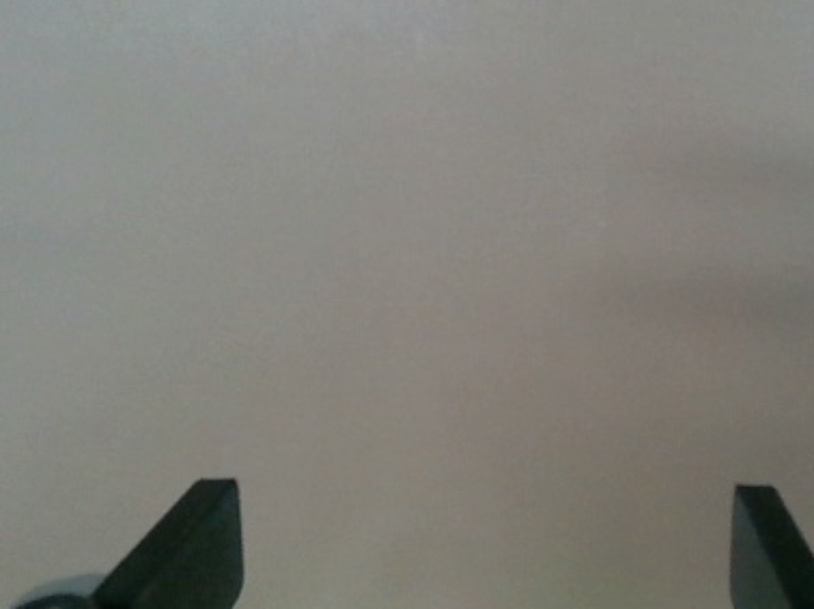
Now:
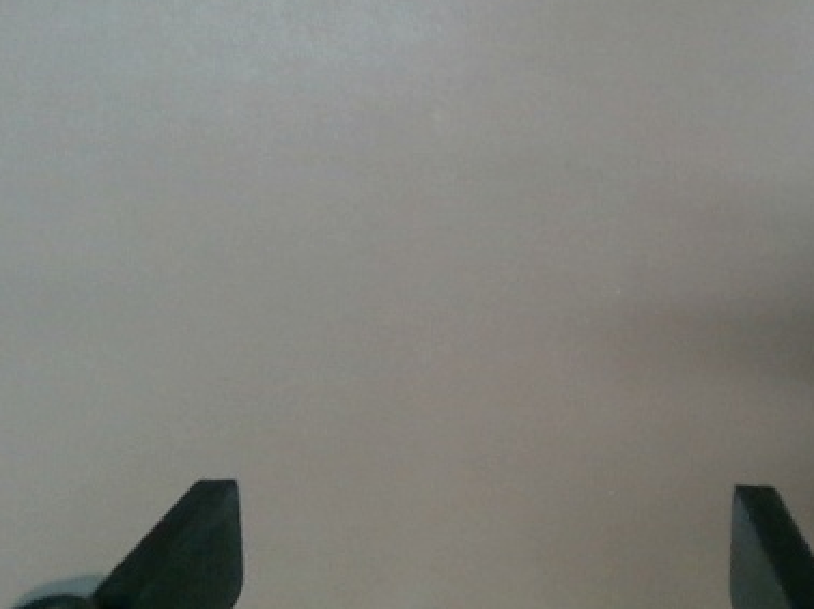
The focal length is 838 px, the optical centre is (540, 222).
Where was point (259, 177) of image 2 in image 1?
[231, 96]
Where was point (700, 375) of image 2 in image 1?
[682, 311]
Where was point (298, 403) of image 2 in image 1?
[271, 331]
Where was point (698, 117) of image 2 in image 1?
[691, 46]
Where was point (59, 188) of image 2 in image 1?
[19, 102]
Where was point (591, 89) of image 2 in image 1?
[580, 13]
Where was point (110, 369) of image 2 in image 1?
[76, 292]
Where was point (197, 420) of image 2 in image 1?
[166, 346]
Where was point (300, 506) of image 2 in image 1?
[272, 435]
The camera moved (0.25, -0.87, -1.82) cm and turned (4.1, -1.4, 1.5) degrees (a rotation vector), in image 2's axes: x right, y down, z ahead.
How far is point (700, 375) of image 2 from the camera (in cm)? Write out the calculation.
In image 1: (682, 311)
Lens distortion: small
Without the rotation = (682, 311) rotated by (-4.1, 1.4, -1.5) degrees = (708, 369)
Disparity in x = 708 - 700 = 8 px, too small to triangulate
Depth by eye ≈ 65.2 cm
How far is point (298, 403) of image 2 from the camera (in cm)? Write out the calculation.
In image 1: (271, 331)
Lens distortion: small
Without the rotation = (271, 331) rotated by (-4.1, 1.4, -1.5) degrees = (294, 398)
Disparity in y = 398 - 403 = -5 px, too small to triangulate
Depth by eye ≈ 66.3 cm
